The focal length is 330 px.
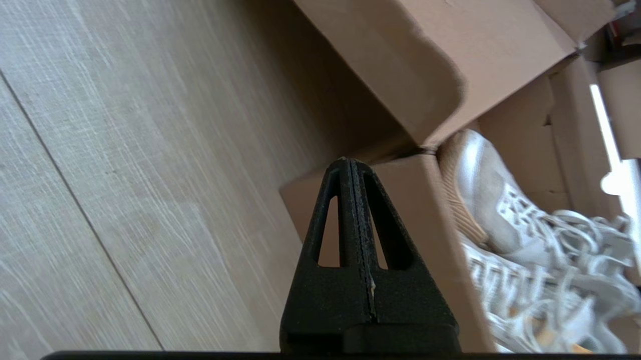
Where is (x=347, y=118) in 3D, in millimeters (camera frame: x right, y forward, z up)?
(26, 303, 61)

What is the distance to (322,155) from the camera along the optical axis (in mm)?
286

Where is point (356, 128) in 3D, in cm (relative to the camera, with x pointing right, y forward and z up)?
(3.4, 30.3, 5.2)

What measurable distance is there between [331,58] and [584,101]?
0.25 metres

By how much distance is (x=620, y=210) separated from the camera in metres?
0.32

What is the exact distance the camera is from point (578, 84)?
31.0 cm

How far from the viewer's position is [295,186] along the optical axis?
23.7 centimetres

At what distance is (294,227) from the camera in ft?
0.83

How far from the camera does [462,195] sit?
27.0cm

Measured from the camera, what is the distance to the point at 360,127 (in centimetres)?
30.4

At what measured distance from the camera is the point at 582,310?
259mm
